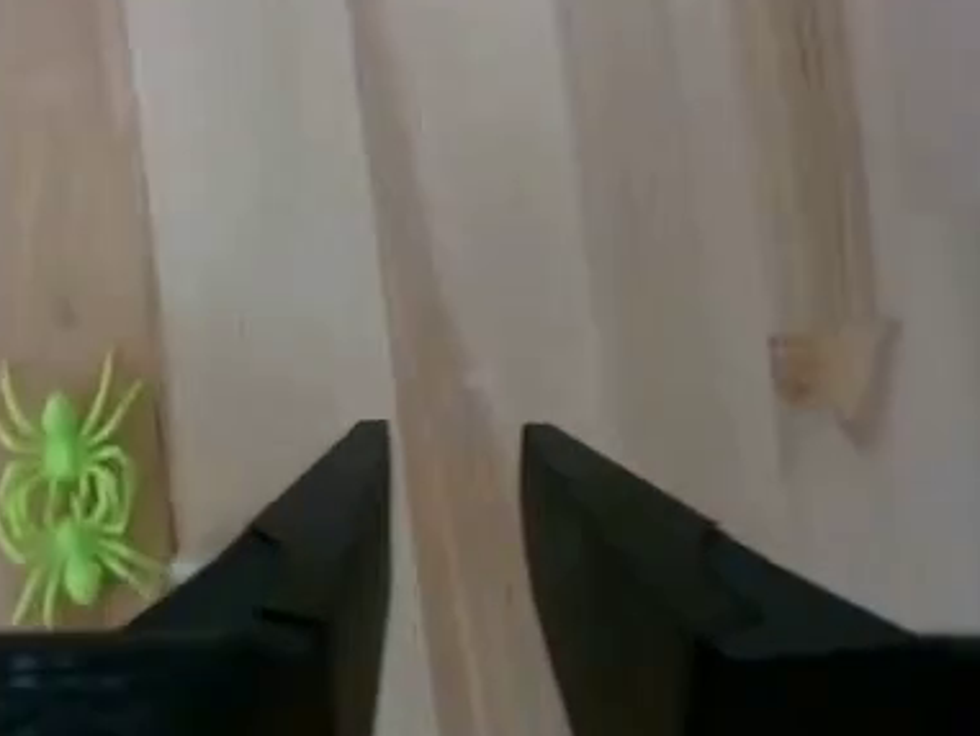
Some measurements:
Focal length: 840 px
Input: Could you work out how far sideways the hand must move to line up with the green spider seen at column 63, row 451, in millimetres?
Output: left 68 millimetres
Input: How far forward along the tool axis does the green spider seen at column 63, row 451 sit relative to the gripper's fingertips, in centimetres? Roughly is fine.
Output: 4 centimetres
